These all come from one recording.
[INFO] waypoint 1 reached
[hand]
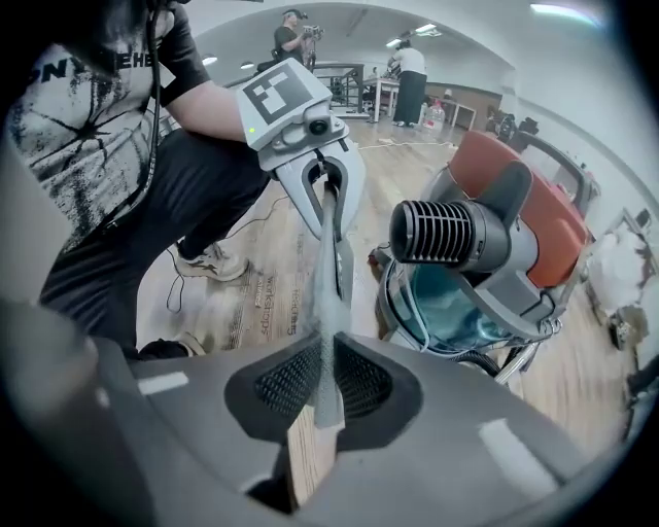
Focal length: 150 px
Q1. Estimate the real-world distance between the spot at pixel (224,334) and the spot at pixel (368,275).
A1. ~51.4cm

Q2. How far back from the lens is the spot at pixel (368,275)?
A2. ~51.9cm

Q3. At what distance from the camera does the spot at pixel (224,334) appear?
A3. ~41.8cm

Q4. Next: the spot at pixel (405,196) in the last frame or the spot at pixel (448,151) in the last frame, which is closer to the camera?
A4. the spot at pixel (405,196) in the last frame

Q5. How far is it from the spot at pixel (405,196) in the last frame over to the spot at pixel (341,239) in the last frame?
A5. ~80.4cm

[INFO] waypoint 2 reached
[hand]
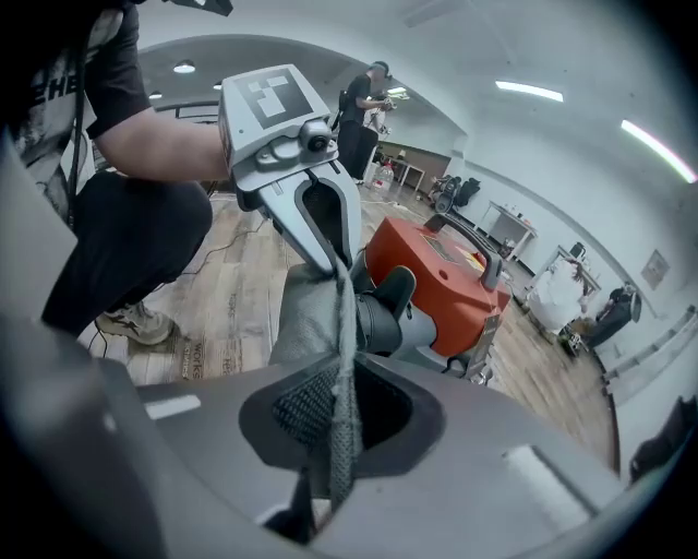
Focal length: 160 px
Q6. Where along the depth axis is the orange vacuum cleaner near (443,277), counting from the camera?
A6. ~15.6cm

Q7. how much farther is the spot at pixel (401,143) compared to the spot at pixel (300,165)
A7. ~468.7cm

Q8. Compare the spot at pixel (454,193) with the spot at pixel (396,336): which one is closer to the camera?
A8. the spot at pixel (396,336)

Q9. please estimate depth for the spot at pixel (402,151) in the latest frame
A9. ~502.4cm

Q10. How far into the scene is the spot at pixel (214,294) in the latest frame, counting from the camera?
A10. ~51.8cm

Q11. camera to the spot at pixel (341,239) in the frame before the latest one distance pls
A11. ~17.5cm

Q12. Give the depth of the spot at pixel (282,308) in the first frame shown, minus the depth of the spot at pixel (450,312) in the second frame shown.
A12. 31.9cm

